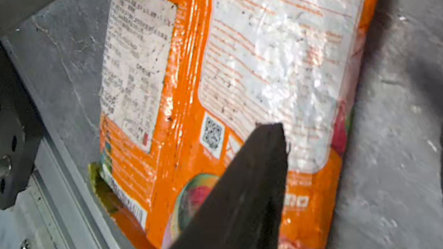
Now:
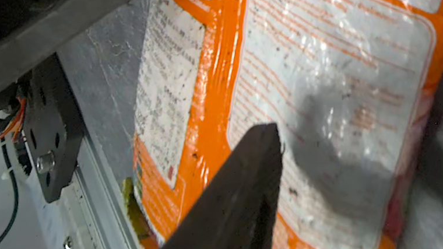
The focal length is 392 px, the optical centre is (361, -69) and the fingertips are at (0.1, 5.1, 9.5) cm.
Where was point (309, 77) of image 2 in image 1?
[270, 29]
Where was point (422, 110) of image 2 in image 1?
[357, 46]
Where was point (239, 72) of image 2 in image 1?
[209, 38]
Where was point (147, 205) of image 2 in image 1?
[119, 177]
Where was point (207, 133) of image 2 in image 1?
[180, 98]
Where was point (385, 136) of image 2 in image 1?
[330, 69]
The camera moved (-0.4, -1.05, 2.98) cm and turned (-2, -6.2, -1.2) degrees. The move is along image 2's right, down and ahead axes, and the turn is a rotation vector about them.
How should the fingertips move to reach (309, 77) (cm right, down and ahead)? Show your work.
In image 1: (270, 29)
Lens distortion: small
Without the rotation = (270, 29) rotated by (2, 6.2, 1.2) degrees = (312, 11)
Shift in y = 11 - 77 = -66 px
Pixels from centre = 11 - (-69) = 80 px
Depth = (focal length * move down - pixels from centre * move ahead) / shift = (392 * (-1.05) - 80 * 2.98) / (-66) = (-411.6 - 238.4) / (-66) = -650 / (-66) = 9.8 cm
Right of the camera ~ -1.3 cm
Down from the camera ~ 3.4 cm
From the fingertips = (right, down, depth) - fingertips = (-1.3, 3.4, 9.8) - (0.1, 5.1, 9.5) = (-1.4, -1.7, 0.3) cm
If I closed now, would that point be between the fingertips? maybe
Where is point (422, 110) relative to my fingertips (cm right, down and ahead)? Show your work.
In image 1: (357, 46)
Lens distortion: small
Without the rotation = (357, 46) rotated by (2, 6.2, 1.2) degrees = (397, 32)
Shift in y = 32 - 110 = -78 px
Pixels from centre = 32 - (-69) = 101 px
Depth = (focal length * move down - pixels from centre * move ahead) / shift = (392 * (-1.05) - 101 * 2.98) / (-78) = (-411.6 - 300.98) / (-78) = -712.58 / (-78) = 9.1 cm
Right of the camera ~ 1.4 cm
Down from the camera ~ 3.9 cm
From the fingertips = (right, down, depth) - fingertips = (1.4, 3.9, 9.1) - (0.1, 5.1, 9.5) = (1.3, -1.2, -0.4) cm
If I closed now, would that point be between the fingertips? maybe
